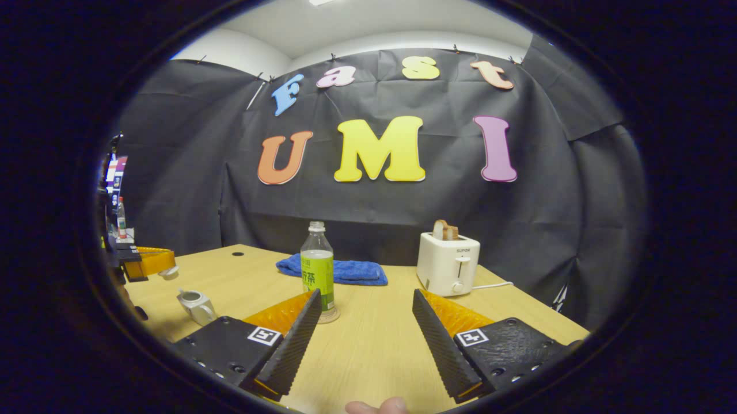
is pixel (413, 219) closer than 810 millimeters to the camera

Yes

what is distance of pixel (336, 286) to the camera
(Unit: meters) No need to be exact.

I'd say 0.48 meters.

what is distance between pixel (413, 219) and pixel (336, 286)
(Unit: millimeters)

Close to 357 millimeters.

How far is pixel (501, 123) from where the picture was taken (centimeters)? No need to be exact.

53 centimeters or so.

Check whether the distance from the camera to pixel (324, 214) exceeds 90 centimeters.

No

